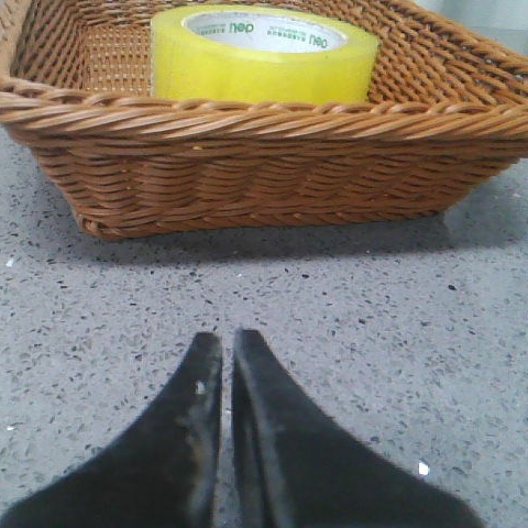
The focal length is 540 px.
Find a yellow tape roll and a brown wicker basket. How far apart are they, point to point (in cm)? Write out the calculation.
Yellow tape roll: pixel (249, 54), depth ~ 22.3 cm
Brown wicker basket: pixel (143, 165), depth ~ 18.3 cm
Gap across the image ~ 6.3 cm
Depth gap = 22.3 - 18.3 = 4.0 cm
Distance = sqrt(gap across the image**2 + depth gap**2) = sqrt(6.3**2 + 4.0**2) = 7.5 cm
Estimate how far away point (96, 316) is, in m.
0.182
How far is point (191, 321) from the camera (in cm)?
18.4
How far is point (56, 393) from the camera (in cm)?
15.5
